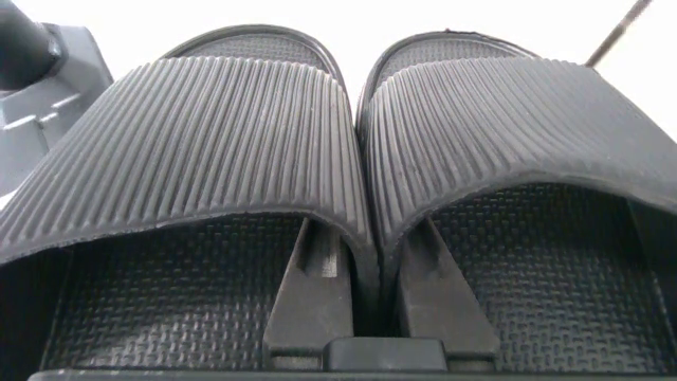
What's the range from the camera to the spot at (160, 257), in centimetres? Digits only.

9.5

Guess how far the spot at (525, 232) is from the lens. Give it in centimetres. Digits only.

11.0

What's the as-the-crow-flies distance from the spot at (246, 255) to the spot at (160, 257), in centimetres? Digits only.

2.3

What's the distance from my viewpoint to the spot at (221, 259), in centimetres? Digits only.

9.8

